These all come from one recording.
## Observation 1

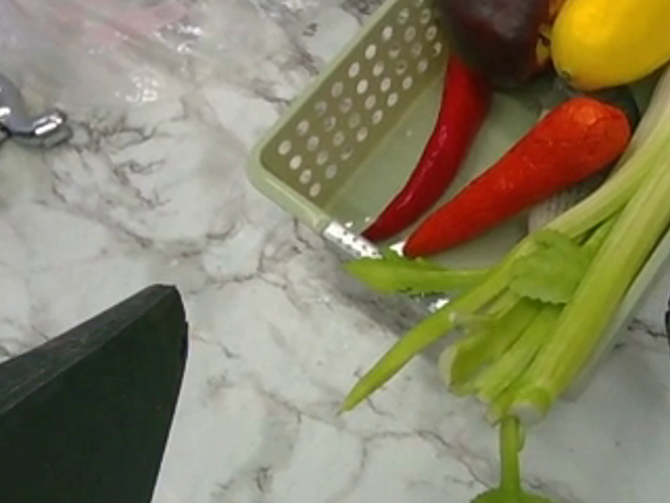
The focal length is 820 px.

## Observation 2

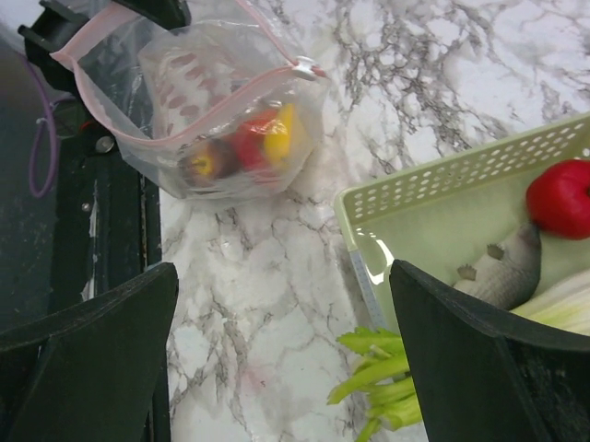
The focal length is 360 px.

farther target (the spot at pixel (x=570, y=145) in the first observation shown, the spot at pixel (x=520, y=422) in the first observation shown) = The spot at pixel (x=570, y=145) in the first observation shown
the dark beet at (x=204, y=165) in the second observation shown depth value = 10.2 inches
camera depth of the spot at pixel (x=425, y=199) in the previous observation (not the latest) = 18.6 inches
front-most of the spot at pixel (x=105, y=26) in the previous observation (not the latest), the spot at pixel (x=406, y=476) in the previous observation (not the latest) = The spot at pixel (x=406, y=476) in the previous observation (not the latest)
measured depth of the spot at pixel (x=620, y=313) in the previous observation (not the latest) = 13.6 inches
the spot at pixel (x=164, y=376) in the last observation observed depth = 15.9 inches
